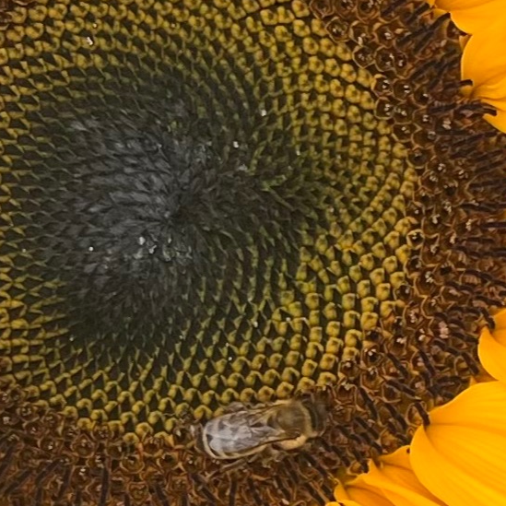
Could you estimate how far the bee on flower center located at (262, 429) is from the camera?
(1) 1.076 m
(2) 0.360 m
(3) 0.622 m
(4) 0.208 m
4
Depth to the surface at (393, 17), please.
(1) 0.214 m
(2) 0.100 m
1
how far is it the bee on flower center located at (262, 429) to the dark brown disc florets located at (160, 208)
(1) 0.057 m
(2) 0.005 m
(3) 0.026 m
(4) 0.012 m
3
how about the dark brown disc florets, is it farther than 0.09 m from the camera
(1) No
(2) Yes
2
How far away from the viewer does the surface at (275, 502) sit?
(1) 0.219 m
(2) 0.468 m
1
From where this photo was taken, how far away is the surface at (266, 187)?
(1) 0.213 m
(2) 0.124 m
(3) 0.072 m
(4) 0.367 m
1
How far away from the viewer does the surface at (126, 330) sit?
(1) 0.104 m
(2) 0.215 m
2
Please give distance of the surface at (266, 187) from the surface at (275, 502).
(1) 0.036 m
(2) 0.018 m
1
